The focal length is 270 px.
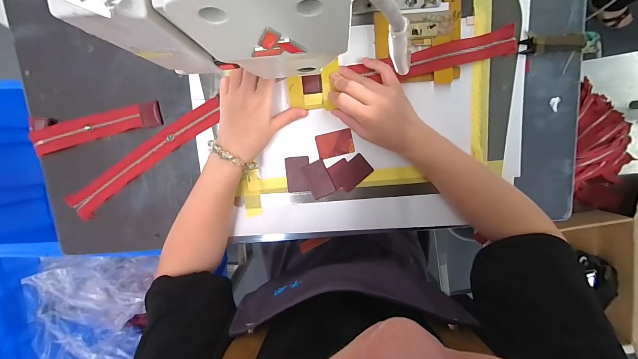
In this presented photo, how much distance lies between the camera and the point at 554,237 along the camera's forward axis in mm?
317

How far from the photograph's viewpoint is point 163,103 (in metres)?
0.382

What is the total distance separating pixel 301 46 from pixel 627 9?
6.074 ft

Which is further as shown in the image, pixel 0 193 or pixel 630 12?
pixel 630 12

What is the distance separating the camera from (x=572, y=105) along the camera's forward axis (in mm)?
377

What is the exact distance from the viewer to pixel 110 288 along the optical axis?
25.71 inches

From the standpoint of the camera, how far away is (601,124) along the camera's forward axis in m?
0.608

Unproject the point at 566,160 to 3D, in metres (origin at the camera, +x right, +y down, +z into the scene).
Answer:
(0.357, -0.028, 0.390)

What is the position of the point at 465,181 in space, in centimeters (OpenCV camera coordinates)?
(18.7, 0.3, 34.3)

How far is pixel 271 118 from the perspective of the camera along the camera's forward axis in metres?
0.358

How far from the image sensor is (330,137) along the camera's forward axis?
0.385 m

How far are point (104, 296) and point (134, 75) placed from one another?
0.577 meters

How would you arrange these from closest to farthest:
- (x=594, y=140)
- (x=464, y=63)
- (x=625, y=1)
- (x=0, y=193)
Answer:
(x=464, y=63) → (x=594, y=140) → (x=0, y=193) → (x=625, y=1)

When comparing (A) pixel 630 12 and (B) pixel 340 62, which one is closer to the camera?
(B) pixel 340 62

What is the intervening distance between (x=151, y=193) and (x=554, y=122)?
1.952 ft

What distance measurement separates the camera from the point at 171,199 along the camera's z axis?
40.5 cm

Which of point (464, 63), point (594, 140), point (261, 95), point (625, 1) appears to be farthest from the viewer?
point (625, 1)

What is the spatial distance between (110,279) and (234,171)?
1.875ft

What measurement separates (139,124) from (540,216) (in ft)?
1.807

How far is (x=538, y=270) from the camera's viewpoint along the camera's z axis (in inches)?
12.66

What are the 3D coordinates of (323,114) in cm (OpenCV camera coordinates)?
(0.6, -9.2, 37.9)

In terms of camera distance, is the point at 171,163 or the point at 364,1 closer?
the point at 364,1

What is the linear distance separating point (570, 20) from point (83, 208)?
0.746 metres
